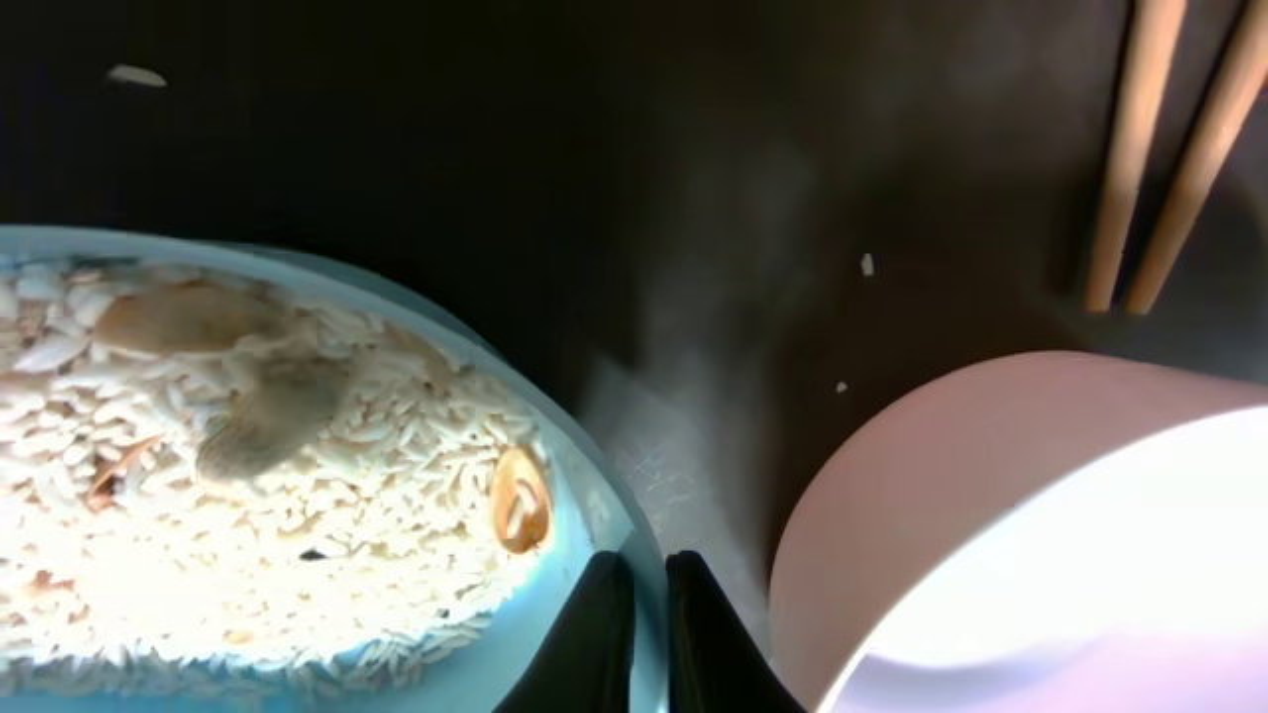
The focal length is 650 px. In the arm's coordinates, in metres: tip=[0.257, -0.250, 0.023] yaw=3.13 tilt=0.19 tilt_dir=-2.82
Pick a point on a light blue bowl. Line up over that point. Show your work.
Light blue bowl: at (597, 517)
Going straight down, the gripper lands at: (606, 473)
Gap right in the picture ≈ -0.004 m
Gap up in the picture ≈ 0.004 m
Picture right, in the arm's axes = (cos(yaw), sin(yaw)) = (cos(3.13), sin(3.13)) = (-1.000, 0.012)
Picture up, in the arm's axes = (-sin(yaw), cos(yaw)) = (-0.012, -1.000)
Move = gap right * picture right + gap up * picture up = -0.004 * (-1.000, 0.012) + 0.004 * (-0.012, -1.000) = (0.004, -0.004) m
New position = tip + move = (0.257, -0.250) + (0.004, -0.004) = (0.261, -0.254) m
Length of the move = sqrt(0.004^2 + (-0.004)^2) = 0.006 m
Lined up already (within 0.02 m)? 0.006 < 0.02, so yes
